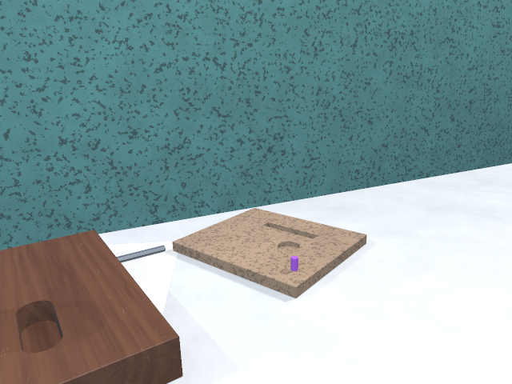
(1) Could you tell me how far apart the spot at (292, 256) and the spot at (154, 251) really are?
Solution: Approx. 5 inches.
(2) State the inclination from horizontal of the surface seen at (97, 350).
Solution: Approx. 0°.
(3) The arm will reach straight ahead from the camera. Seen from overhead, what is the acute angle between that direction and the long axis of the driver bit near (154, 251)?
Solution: Approx. 58°.
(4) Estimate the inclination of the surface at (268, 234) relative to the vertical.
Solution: Approx. 90°.
